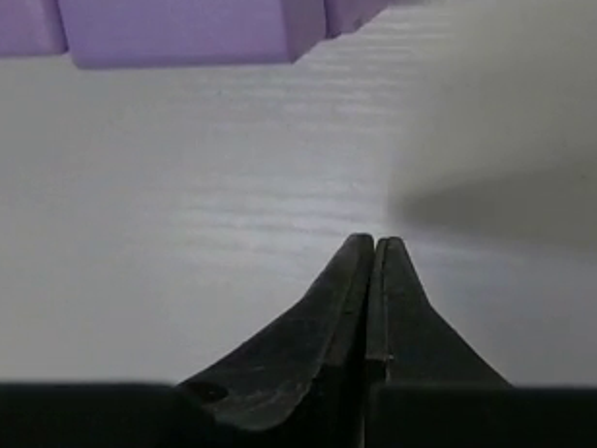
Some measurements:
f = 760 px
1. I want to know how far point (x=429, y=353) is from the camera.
Its depth is about 8.8 cm.
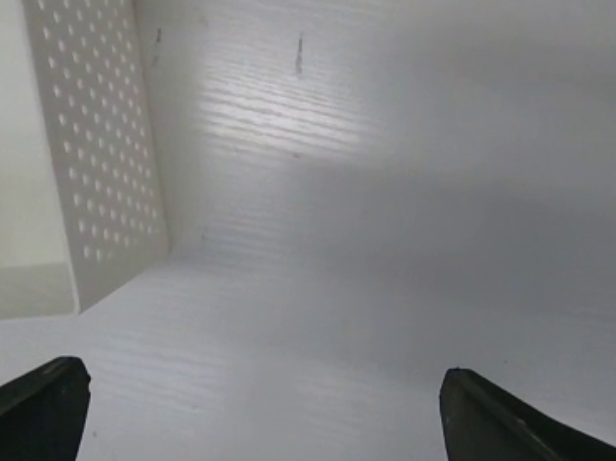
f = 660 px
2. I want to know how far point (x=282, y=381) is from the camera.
Its depth is about 32.3 cm.
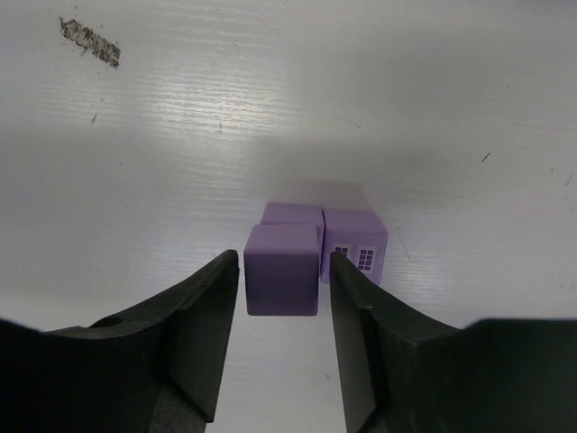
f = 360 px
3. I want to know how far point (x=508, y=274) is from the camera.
Its depth is about 20.1 cm.
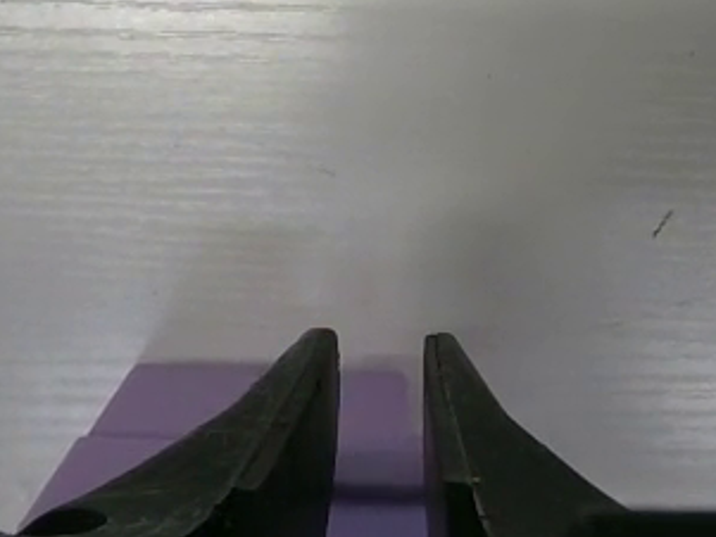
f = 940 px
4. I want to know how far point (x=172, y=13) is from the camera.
Its depth is about 18.1 cm.
